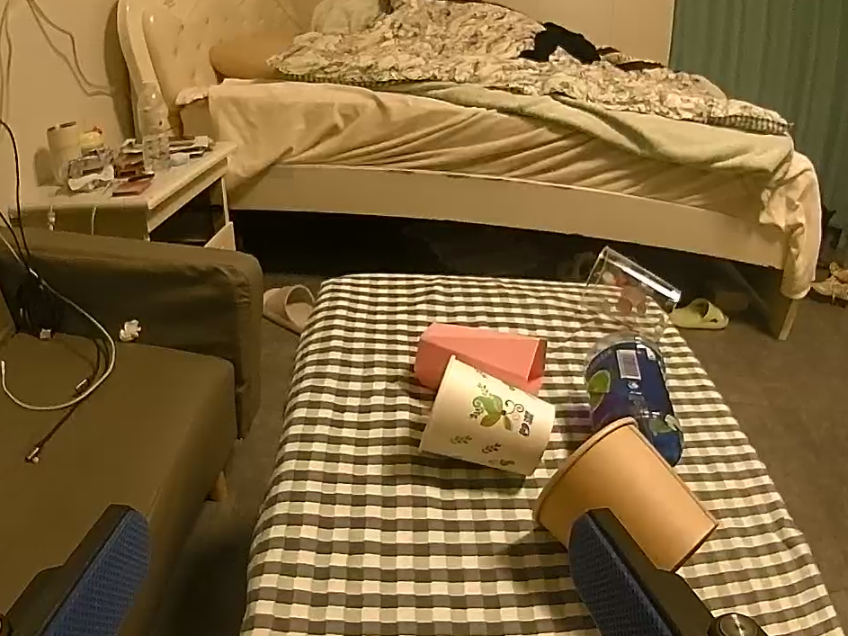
Question: If the two objects switched spots, which would shift left in the camera's view, the brown paper cup near (615, 472) or the white paper cup near (480, 419)?
Answer: The brown paper cup.

Question: If you cut out the white paper cup near (480, 419) and the brown paper cup near (615, 472) and pasted them in a row keeping their left-to-right order, which would be leftmost, the white paper cup near (480, 419) or the brown paper cup near (615, 472)?
Answer: The white paper cup.

